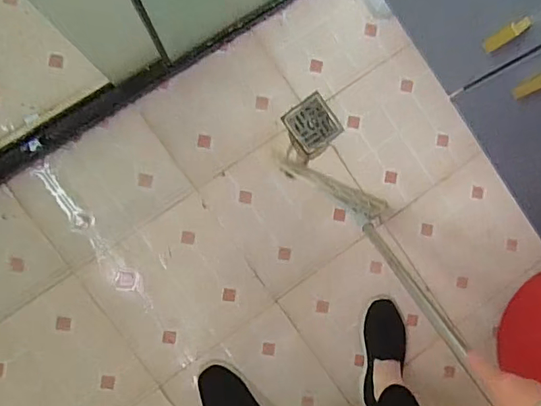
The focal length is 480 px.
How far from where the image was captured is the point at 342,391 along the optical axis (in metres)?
1.066

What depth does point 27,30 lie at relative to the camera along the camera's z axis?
1.048m

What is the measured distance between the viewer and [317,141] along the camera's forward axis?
1081mm

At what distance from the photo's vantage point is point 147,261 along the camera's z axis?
106.1 cm

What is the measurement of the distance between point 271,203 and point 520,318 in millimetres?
668

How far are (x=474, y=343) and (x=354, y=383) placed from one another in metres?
0.304

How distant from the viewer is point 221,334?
1055mm

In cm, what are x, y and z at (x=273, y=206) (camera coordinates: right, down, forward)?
(0.9, 0.8, 106.1)

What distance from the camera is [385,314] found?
1045 millimetres

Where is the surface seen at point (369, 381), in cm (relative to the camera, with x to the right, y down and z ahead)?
(21.4, 38.8, 101.4)

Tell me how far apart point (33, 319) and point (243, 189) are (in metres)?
0.502

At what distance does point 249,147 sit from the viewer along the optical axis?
3.502 ft

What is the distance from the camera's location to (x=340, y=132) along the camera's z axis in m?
1.087

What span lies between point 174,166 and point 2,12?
1.497ft

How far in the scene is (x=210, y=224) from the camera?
1.062 m

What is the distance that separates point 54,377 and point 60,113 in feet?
1.786

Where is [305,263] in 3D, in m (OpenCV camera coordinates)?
(0.079, 0.137, 1.067)

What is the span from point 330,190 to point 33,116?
633mm
